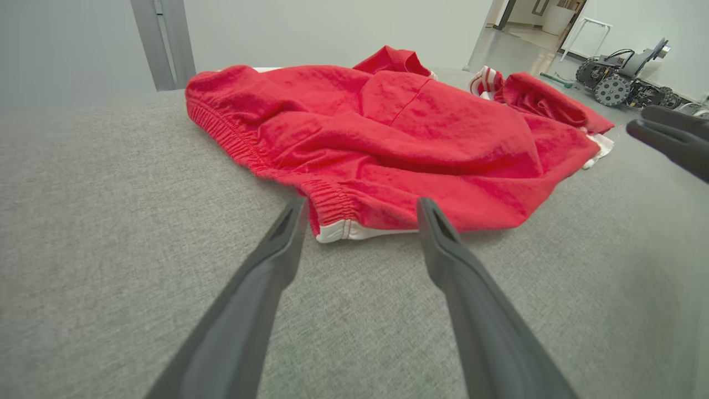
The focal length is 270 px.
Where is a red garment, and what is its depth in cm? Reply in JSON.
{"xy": [380, 139], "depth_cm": 19.3}
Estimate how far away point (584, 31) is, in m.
2.743
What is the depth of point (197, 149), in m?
0.202
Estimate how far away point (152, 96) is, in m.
0.271
